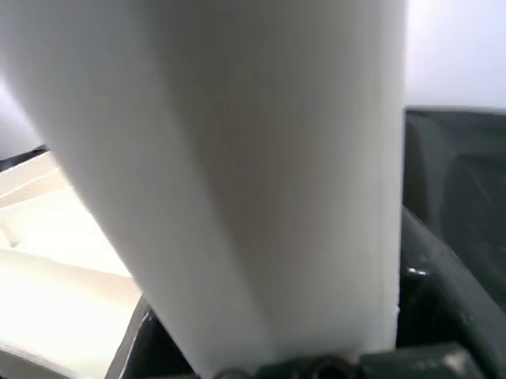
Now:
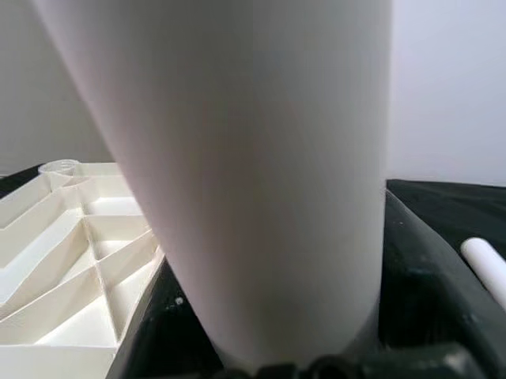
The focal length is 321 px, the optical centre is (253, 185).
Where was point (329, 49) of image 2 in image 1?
out of view
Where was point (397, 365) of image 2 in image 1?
on the gripper
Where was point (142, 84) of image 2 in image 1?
out of view
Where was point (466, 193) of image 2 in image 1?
out of view
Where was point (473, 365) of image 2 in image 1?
on the gripper
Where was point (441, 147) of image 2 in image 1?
out of view
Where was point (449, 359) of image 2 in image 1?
on the gripper
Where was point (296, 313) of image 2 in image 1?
out of view
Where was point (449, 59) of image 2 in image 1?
out of view
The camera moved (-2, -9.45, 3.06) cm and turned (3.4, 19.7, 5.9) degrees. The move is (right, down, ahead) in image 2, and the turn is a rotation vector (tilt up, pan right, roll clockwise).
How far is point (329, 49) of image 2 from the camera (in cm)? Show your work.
Match in image 1: out of view, so can't triangulate
Depth ~ 4.3 cm
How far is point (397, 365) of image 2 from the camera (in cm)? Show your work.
Match in image 1: it moves with the camera, so can't triangulate
Depth ~ 5.3 cm
